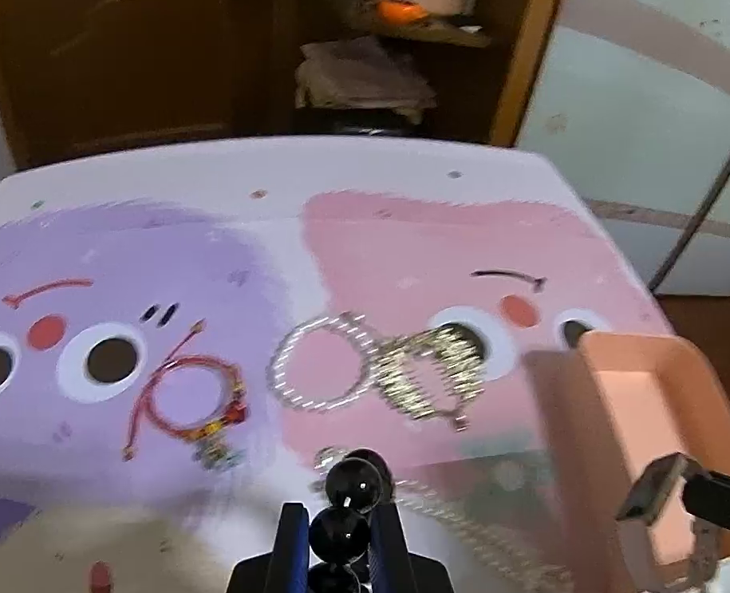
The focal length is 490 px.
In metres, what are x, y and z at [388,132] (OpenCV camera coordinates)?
(0.060, -0.409, 1.170)

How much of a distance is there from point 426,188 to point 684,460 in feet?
1.218

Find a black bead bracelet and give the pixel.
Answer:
(347, 534)

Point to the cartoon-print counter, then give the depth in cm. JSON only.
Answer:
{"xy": [140, 174], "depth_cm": 45.9}

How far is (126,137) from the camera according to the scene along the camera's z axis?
1377 mm

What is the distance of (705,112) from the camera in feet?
3.184

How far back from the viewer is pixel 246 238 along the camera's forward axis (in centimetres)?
40.3

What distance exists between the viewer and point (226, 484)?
253 millimetres

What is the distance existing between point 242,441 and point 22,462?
0.145 meters

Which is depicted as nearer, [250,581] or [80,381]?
[250,581]

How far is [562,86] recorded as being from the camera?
2.913ft

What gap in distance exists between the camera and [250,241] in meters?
0.400

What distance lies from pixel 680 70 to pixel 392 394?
42.81 inches

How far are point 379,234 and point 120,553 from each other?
320 millimetres

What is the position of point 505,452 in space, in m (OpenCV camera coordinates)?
(0.091, 0.096, 0.294)

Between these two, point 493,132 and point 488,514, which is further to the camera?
point 493,132

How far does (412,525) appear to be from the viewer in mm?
252

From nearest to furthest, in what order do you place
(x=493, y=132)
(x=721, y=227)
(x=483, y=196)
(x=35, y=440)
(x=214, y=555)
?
(x=214, y=555)
(x=35, y=440)
(x=483, y=196)
(x=493, y=132)
(x=721, y=227)

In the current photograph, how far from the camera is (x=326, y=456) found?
27.5 cm
